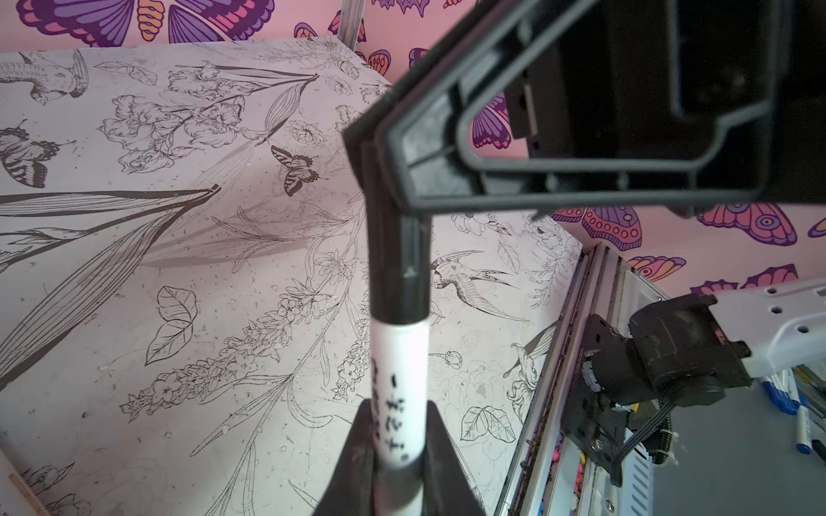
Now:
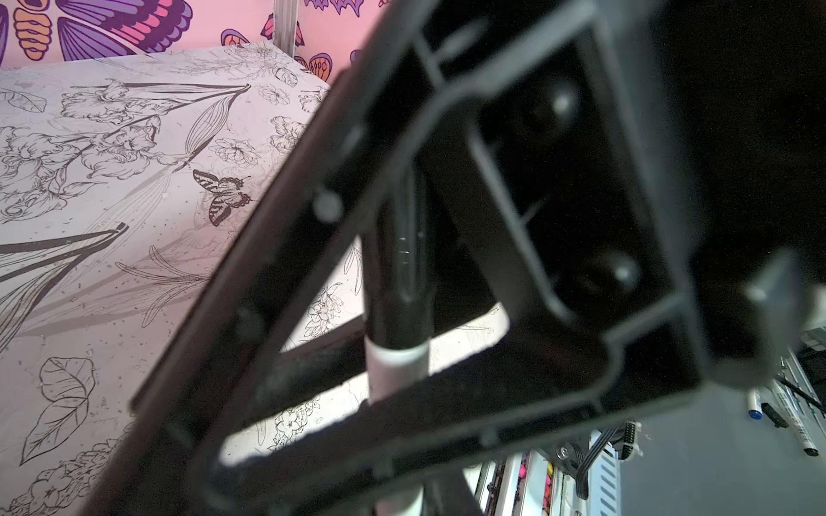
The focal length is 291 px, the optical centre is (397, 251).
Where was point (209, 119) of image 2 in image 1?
[284, 102]
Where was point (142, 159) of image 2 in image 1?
[231, 132]
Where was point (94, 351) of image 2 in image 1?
[196, 286]
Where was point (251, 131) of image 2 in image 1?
[318, 116]
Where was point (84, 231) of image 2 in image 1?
[187, 188]
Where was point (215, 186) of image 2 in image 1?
[289, 161]
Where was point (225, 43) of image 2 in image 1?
[297, 35]
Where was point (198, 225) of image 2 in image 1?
[275, 193]
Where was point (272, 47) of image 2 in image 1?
[338, 42]
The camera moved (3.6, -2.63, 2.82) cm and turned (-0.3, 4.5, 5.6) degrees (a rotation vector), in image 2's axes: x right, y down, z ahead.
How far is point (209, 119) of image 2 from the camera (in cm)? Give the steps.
Match in image 1: (284, 102)
Lens distortion: small, but non-square pixels can throw off triangulation
Depth ≈ 43.6 cm
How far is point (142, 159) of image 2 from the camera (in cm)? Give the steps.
Match in image 1: (231, 132)
Lens distortion: small
Without the rotation = (231, 132) rotated by (0.3, -4.5, -5.6) degrees = (187, 143)
Disparity in x = 187 − 142 = 45 px
Pixels from centre = 187 − 397 = -210 px
Depth = (focal length × move right − pixels from centre × move ahead) ÷ disparity = (291 × 3.6 − (-210) × 2.82) ÷ 45 = (1047.6 − (-592.2)) ÷ 45 = 1639.8 ÷ 45 = 36.4 cm
